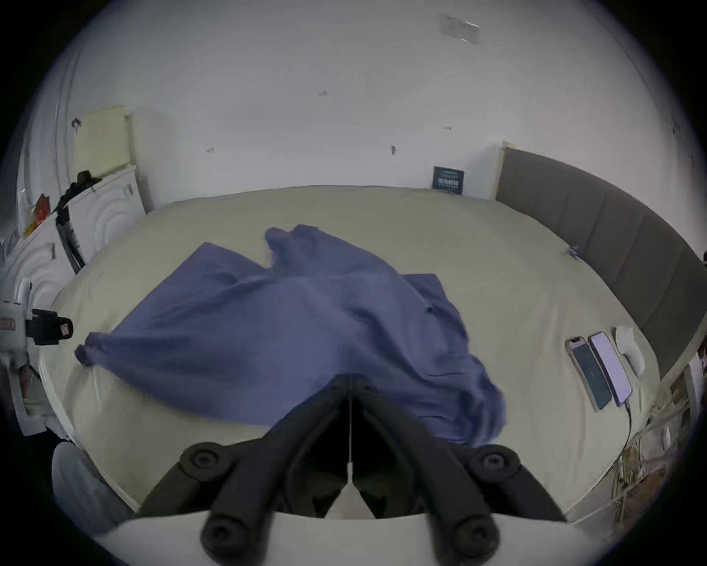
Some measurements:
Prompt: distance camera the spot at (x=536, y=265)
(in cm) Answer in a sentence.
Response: The spot at (x=536, y=265) is at a depth of 38cm.

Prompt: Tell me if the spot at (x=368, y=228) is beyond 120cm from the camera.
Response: no

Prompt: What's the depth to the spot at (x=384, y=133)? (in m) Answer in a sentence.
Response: In this image, the depth of the spot at (x=384, y=133) is roughly 0.83m.

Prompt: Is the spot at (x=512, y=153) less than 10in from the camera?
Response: no

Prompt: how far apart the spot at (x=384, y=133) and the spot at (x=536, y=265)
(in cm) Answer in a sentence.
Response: The spot at (x=384, y=133) and the spot at (x=536, y=265) sit about 86cm from each other.

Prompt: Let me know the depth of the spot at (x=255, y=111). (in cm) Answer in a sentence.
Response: Measured from the camera, the spot at (x=255, y=111) is 72cm away.

